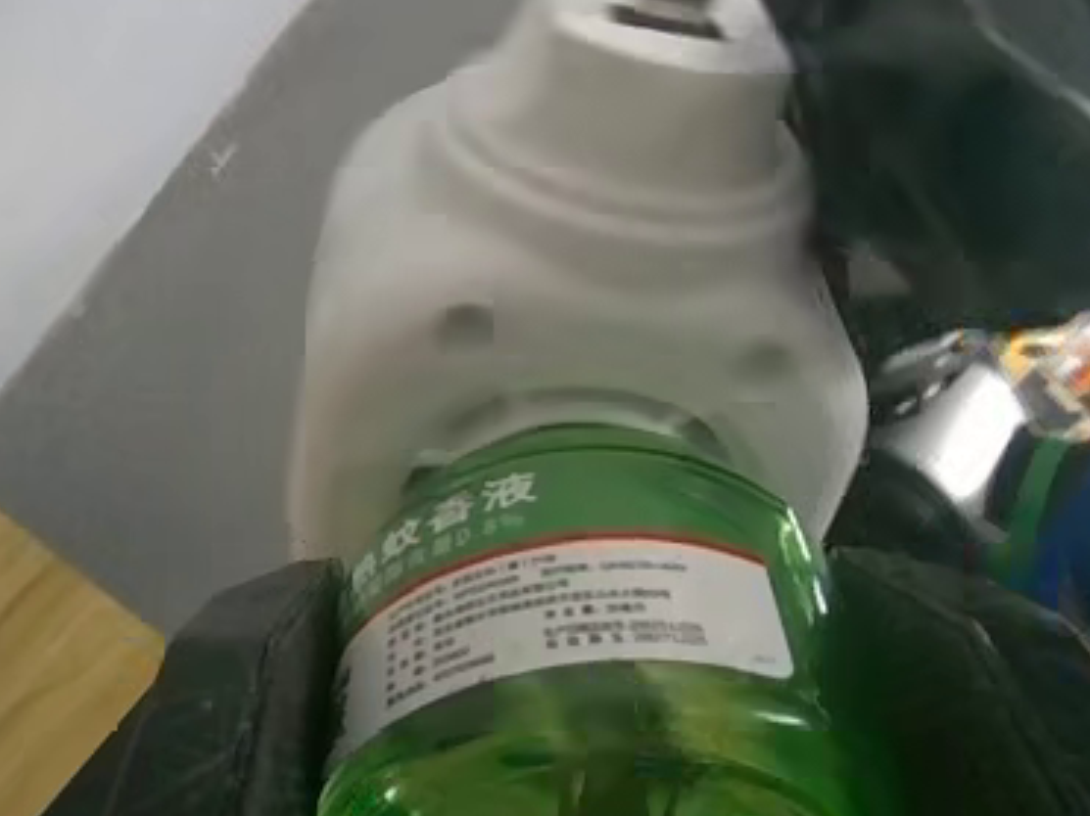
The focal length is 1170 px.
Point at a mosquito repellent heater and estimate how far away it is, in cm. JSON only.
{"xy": [565, 233], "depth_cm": 9.5}
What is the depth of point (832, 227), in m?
0.101
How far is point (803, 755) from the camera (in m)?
0.074
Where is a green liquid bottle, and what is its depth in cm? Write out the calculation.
Pixel: (583, 729)
Opposite edges: (337, 731), (828, 706)
Apparent span = sqrt((828 - 337)**2 + (731 - 706)**2) = 492 px
Real span ~ 3.3 cm
Distance = focal length * real span / apparent span = 1170 * 3.3 / 492 = 7.8 cm
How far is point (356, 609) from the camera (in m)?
0.090
